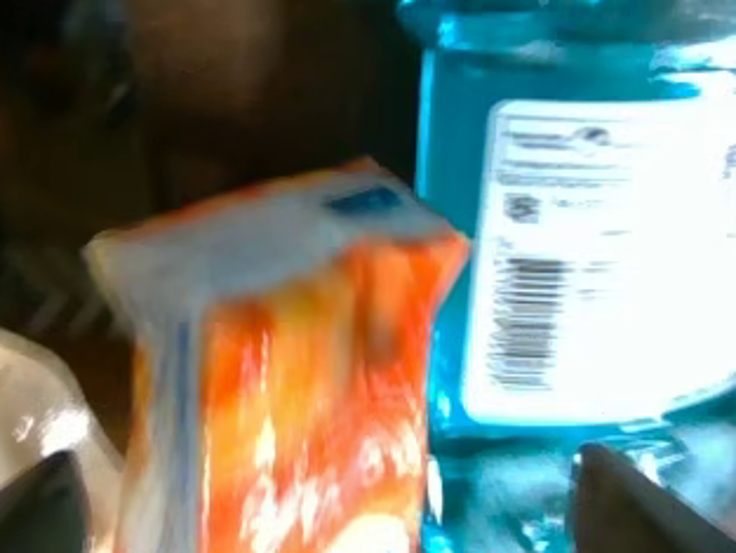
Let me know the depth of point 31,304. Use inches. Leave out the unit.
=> 5.3
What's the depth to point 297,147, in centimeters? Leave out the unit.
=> 14.0
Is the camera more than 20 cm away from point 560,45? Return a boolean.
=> False
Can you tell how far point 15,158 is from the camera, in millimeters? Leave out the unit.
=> 124
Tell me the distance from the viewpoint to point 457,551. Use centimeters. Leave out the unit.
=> 14.3
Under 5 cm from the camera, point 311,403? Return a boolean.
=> False
